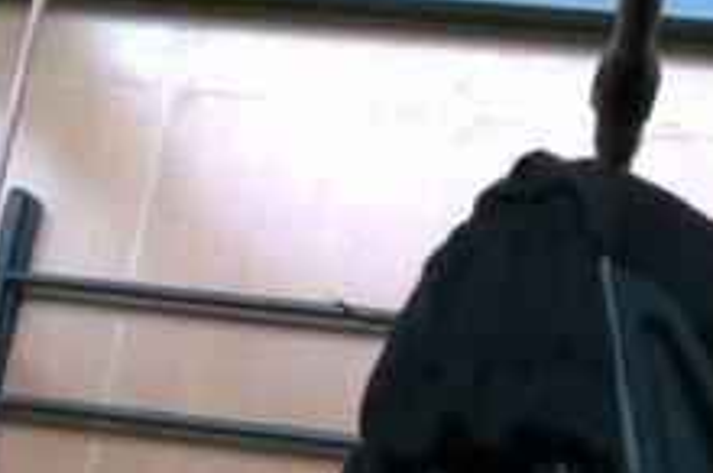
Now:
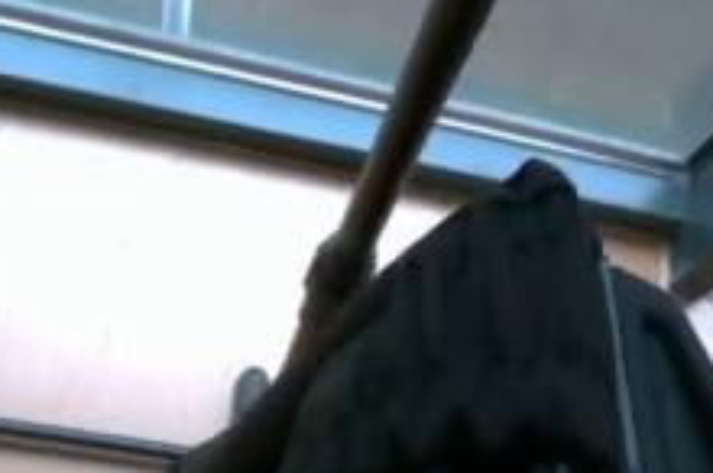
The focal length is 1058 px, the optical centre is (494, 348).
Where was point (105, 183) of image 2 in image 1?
[439, 83]
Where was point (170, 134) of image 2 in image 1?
[495, 28]
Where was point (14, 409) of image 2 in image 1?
[374, 300]
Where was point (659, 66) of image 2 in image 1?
out of view
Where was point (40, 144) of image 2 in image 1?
[379, 53]
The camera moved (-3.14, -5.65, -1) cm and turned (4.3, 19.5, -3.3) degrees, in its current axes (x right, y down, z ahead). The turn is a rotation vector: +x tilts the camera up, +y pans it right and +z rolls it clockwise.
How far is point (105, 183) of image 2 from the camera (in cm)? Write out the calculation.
In image 1: (439, 83)
Lens distortion: small
Without the rotation = (439, 83) rotated by (-4.3, -19.5, 3.3) degrees = (75, 136)
Shift in y = 136 - 183 = -47 px
Pixels from centre = 136 - 348 = -212 px
Depth = (focal length * move down - pixels from centre * move ahead) / shift = (1058 * (-5.65) - (-212) * (-1)) / (-47) = (-5977.7 - 212) / (-47) = -6189.7 / (-47) = 131.7 cm
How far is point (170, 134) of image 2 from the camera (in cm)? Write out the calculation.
In image 1: (495, 28)
Lens distortion: small
Without the rotation = (495, 28) rotated by (-4.3, -19.5, 3.3) degrees = (142, 88)
Shift in y = 88 - 134 = -46 px
Pixels from centre = 88 - 348 = -260 px
Depth = (focal length * move down - pixels from centre * move ahead) / shift = (1058 * (-5.65) - (-260) * (-1)) / (-46) = (-5977.7 - 260) / (-46) = -6237.7 / (-46) = 135.6 cm
